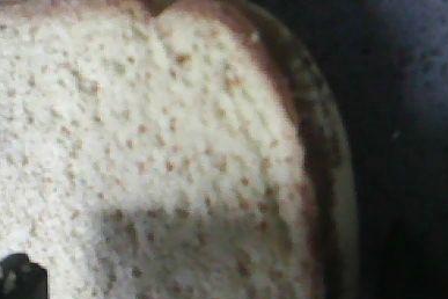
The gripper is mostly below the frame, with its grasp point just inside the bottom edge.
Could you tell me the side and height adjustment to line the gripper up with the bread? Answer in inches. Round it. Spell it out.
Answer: left one inch, up one inch
